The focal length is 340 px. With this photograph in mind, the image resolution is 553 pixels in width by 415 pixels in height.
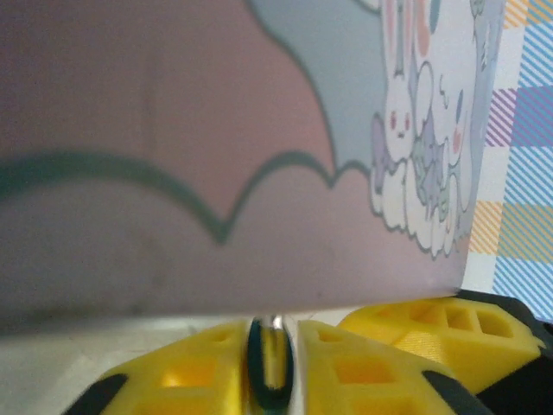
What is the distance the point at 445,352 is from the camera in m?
0.113

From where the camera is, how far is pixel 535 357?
10.6 centimetres

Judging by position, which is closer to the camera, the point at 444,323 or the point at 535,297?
the point at 444,323

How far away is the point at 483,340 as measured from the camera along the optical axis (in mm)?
109

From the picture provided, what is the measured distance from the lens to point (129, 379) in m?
0.061

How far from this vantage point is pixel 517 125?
0.516m

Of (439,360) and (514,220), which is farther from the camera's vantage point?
(514,220)

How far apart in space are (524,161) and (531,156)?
0.039ft

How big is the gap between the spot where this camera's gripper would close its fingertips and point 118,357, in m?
0.046

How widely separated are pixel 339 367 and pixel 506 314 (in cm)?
8.6

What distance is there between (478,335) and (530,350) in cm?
1.5

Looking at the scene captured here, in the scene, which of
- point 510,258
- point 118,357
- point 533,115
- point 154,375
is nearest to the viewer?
point 154,375

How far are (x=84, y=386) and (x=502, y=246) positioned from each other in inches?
24.51

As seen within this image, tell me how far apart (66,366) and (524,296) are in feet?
2.126

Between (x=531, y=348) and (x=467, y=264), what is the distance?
536 mm

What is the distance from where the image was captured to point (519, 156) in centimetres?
51.8

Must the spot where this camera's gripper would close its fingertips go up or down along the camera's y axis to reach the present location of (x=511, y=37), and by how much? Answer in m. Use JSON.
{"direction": "up", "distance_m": 0.293}

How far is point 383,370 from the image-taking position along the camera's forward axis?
0.067 m

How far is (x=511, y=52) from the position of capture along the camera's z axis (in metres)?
0.509

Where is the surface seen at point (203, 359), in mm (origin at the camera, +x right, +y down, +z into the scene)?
(-14, 31, 70)

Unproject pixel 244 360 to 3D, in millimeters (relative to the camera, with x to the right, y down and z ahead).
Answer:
(-6, 34, 75)

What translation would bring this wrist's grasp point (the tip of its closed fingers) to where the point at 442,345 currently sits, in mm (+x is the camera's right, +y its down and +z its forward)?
(56, 10, 19)

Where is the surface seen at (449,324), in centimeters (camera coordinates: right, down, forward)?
(6.5, 4.2, 12.3)

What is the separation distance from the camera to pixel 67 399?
8.7 cm

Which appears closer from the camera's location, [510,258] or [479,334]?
[479,334]

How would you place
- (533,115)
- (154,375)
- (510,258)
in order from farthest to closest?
(510,258) > (533,115) > (154,375)

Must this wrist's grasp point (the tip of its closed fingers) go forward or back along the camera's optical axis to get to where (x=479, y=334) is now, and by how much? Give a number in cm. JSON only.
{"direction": "forward", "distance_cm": 1.9}
